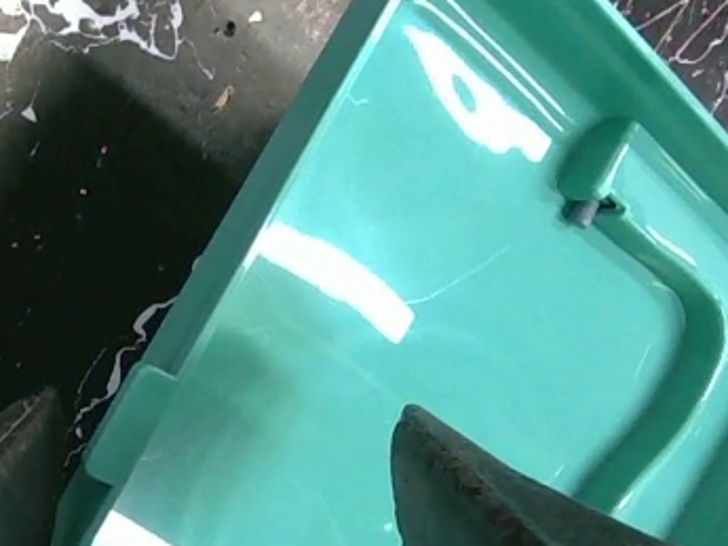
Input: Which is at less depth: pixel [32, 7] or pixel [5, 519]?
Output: pixel [5, 519]
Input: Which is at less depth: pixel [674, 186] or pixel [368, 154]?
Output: pixel [368, 154]
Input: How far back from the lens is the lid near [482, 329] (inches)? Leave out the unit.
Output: 7.4
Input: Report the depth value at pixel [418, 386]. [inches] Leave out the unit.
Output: 7.3
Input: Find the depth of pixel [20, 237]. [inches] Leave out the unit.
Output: 8.2
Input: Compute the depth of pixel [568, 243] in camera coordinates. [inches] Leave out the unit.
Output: 7.6
